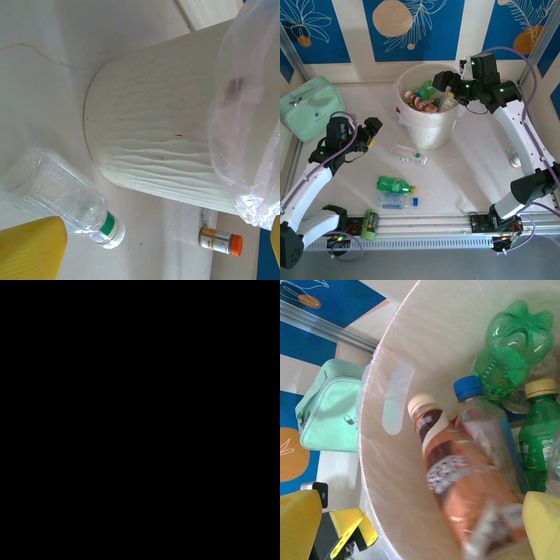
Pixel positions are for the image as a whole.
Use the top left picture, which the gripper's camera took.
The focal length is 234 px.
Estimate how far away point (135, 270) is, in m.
0.409
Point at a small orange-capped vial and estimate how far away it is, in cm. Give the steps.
Pixel: (220, 241)
Endpoints: (198, 236), (243, 247)
Apparent size = √((243 - 198)² + (247 - 236)²) = 46 px
Actual size ≈ 11.6 cm
Depth = focal length · actual size / apparent size = 234 · 11.6 / 46 = 59.0 cm
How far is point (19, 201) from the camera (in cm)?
20.2
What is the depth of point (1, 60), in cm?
22.7
